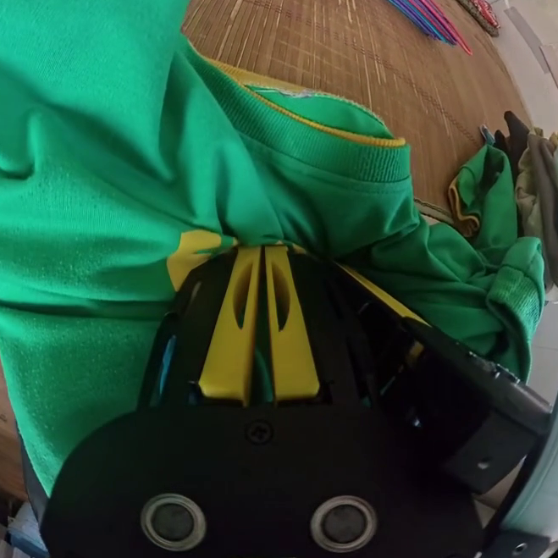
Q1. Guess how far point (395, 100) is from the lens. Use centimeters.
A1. It's roughly 22.8 cm from the lens.

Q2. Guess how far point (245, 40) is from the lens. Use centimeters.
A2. It's roughly 15.1 cm from the lens.

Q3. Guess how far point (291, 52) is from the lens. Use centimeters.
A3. It's roughly 17.1 cm from the lens.

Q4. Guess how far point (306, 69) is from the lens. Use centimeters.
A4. It's roughly 17.7 cm from the lens.

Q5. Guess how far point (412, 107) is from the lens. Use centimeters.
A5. It's roughly 24.2 cm from the lens.

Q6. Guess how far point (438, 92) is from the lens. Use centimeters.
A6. It's roughly 28.0 cm from the lens.

